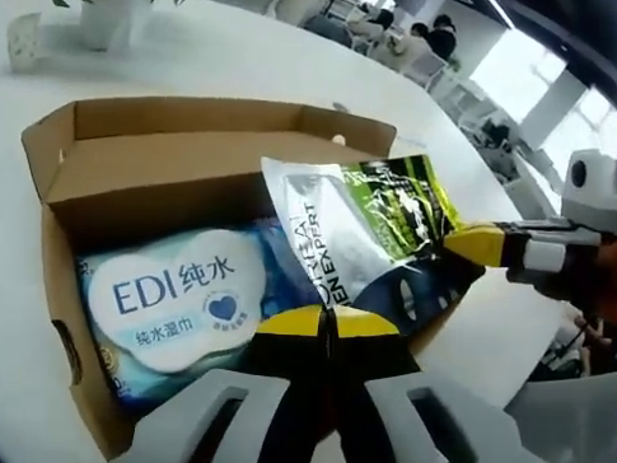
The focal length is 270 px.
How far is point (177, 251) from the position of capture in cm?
14.8

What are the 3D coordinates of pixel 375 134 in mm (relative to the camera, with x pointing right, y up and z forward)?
(73, 105, 274)

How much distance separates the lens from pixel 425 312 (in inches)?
5.98

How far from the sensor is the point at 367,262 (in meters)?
0.15

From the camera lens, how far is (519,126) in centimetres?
376.6

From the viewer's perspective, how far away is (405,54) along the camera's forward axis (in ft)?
8.40

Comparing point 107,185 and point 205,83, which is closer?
point 107,185

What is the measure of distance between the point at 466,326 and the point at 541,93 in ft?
19.20

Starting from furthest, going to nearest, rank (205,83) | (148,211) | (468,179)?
(468,179) → (205,83) → (148,211)

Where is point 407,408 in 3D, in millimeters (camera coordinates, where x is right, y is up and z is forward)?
(22, -43, 51)

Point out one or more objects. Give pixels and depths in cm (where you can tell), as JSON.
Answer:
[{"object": "small white cup", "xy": [24, 40]}, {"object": "open brown shoe box", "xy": [155, 126], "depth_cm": 23.4}, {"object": "blue-and-white wet wipes pack", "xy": [176, 298], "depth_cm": 13.3}]

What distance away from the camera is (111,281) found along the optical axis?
12.0cm

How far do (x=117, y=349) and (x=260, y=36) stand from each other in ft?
2.40

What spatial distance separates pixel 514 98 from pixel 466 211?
5637 mm

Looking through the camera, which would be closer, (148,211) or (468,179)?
(148,211)

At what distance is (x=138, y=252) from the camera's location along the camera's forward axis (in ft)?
0.45

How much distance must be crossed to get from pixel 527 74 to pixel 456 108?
2.69 metres

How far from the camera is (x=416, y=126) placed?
25.99 inches
